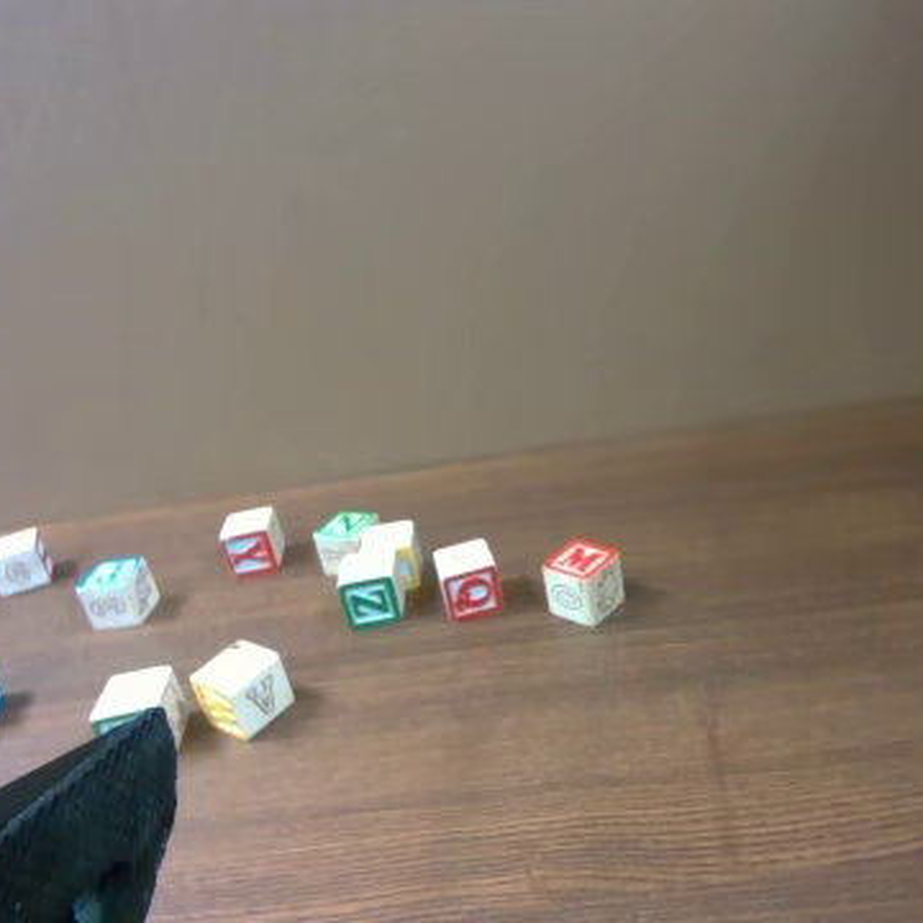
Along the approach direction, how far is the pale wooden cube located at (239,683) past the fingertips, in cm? around 22.7 cm
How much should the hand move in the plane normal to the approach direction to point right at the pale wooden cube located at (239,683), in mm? 154 mm to the left / 177 mm down
